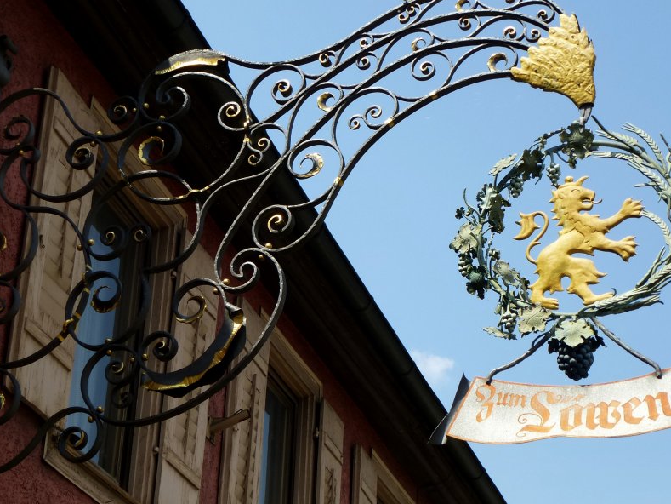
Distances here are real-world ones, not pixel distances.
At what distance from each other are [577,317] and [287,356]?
191 inches

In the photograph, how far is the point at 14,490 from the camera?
7.04 m

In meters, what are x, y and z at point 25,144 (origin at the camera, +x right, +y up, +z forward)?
(-1.26, 0.44, 6.64)

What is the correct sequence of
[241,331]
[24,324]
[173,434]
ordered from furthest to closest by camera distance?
[173,434]
[24,324]
[241,331]

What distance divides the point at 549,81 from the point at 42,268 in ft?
8.52

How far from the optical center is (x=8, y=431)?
277 inches

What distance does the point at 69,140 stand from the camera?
26.5 ft

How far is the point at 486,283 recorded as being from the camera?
6674mm

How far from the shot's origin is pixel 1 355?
714 centimetres

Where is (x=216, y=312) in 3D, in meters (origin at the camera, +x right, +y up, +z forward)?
(-0.71, -0.36, 9.73)

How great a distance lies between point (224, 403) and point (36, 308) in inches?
101

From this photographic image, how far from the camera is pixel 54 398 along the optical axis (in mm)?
7541

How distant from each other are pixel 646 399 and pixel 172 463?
10.8 feet

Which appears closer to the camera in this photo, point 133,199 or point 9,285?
point 9,285

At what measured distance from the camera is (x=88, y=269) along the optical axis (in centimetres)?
630

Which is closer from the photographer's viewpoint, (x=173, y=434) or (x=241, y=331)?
(x=241, y=331)

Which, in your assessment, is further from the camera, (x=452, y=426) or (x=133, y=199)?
(x=133, y=199)

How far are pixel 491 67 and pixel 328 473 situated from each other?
17.4 feet

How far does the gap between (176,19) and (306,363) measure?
11.1ft

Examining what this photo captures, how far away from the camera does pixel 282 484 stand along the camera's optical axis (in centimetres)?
1102

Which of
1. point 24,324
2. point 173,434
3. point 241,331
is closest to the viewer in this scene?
point 241,331

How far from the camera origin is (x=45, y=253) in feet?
25.1

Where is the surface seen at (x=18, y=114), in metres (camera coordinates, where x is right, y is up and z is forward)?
(-1.47, 0.64, 7.54)
